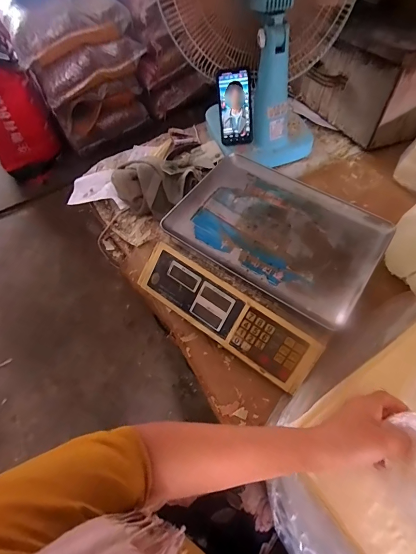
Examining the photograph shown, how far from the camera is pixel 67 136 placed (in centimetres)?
141.5

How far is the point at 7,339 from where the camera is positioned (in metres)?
1.10

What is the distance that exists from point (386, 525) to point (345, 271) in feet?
1.06

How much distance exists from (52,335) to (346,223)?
99.6 centimetres

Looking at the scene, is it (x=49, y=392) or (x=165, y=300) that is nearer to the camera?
(x=165, y=300)

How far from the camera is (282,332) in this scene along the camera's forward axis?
0.49 metres

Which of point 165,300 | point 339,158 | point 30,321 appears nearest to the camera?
point 165,300

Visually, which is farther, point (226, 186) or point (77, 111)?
point (77, 111)

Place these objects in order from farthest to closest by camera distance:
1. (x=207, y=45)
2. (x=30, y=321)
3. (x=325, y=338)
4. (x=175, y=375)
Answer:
(x=30, y=321) > (x=175, y=375) > (x=207, y=45) > (x=325, y=338)

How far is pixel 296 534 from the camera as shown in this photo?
40.7 centimetres

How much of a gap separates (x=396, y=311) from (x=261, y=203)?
0.989 feet

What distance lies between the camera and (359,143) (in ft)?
2.64

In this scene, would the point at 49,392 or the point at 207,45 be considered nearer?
the point at 207,45

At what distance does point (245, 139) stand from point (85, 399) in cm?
89.3

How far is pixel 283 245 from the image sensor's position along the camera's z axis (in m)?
0.54

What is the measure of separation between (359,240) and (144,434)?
43.7 centimetres

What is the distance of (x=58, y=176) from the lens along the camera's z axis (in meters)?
1.52

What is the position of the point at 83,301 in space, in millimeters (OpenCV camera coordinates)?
(-451, 91, 1154)

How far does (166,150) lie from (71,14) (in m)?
0.80

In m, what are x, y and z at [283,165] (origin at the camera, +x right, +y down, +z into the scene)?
(0.184, -0.274, 0.778)

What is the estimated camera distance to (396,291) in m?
0.59

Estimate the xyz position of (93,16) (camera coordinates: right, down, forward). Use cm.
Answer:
(-43.0, -97.9, 119.3)

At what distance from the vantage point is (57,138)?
1.48 m
